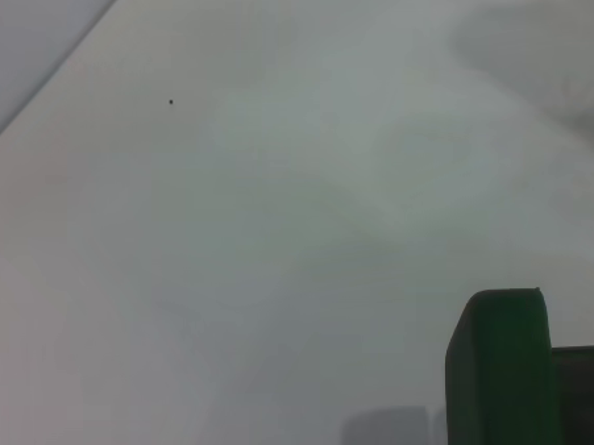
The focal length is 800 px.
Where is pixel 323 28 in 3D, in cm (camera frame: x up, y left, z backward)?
(9.6, -1.3, -39.6)

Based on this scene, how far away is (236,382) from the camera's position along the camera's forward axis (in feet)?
1.042

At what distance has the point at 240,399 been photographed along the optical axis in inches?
12.36

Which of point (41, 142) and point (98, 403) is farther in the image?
point (41, 142)

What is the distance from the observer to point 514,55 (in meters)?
0.365

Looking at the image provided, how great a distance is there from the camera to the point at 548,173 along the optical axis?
0.333m

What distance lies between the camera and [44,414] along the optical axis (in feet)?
1.077

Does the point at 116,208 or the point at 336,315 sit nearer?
the point at 336,315

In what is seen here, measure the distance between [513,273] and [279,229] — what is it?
9.9 centimetres

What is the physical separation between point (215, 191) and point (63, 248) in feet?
0.239

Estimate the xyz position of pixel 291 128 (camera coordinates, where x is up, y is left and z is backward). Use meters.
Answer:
(0.044, 0.002, -0.371)

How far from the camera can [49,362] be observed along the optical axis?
13.35 inches

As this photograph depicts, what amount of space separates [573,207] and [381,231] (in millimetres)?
78

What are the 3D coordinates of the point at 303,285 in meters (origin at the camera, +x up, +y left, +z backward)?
(-0.026, -0.003, -0.332)

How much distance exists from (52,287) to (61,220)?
0.111 feet

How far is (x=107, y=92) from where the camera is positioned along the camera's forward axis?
1.327 ft

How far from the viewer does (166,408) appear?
0.318 meters

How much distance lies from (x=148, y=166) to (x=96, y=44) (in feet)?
0.285

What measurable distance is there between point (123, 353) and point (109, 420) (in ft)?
0.091

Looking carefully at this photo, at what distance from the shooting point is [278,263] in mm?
339
